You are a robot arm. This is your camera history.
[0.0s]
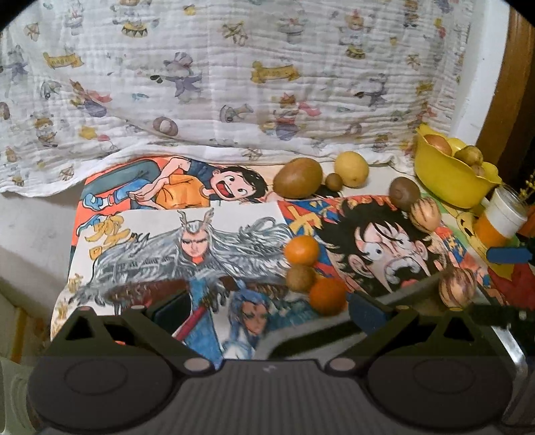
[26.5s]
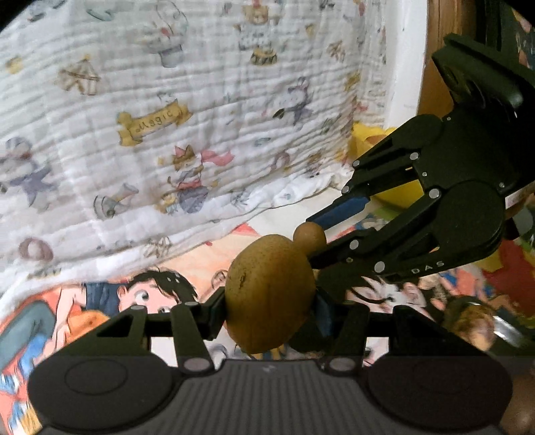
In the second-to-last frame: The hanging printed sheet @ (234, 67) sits 10.7 in from the camera.
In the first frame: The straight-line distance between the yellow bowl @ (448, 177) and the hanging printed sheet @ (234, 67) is 15.4 in.
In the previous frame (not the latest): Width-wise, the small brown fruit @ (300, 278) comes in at 1.1 in.
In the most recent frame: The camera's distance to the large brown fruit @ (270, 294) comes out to 4.9 in.
